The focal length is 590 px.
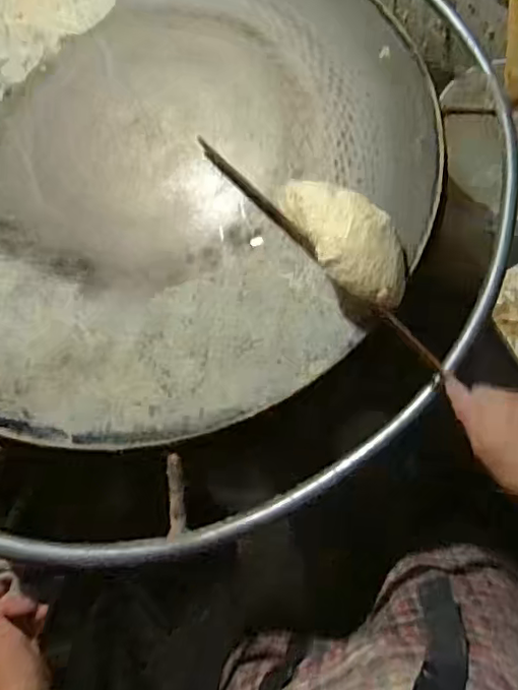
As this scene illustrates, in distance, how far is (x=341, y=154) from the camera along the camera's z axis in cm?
61.0

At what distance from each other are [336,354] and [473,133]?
18.40 inches

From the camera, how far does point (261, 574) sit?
126.0 cm

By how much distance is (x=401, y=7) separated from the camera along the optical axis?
0.96 meters

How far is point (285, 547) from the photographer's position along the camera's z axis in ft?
4.18

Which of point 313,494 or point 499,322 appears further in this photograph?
point 499,322

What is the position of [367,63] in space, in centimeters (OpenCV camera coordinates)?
(12.5, -33.0, 63.5)

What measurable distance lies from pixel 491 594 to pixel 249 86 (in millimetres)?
620

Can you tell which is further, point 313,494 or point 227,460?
point 227,460

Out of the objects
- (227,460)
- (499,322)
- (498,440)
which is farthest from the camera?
(227,460)

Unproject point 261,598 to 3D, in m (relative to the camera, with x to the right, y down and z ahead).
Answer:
(0.018, 0.479, 1.251)

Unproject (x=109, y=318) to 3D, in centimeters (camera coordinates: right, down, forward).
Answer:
(-13.9, -3.1, 59.8)

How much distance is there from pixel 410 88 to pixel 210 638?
3.507ft

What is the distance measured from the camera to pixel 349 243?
51.4 cm

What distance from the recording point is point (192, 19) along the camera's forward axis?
0.67 metres

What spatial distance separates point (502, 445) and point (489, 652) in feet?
0.56

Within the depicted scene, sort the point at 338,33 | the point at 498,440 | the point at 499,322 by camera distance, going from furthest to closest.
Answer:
the point at 499,322 → the point at 338,33 → the point at 498,440

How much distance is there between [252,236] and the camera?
59.9cm

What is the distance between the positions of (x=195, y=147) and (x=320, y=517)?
0.91 meters

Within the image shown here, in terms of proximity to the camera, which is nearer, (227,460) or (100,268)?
(100,268)

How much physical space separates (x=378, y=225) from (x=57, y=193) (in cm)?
33.9

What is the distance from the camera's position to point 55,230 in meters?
0.63

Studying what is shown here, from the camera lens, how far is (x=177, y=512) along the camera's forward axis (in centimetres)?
56.2
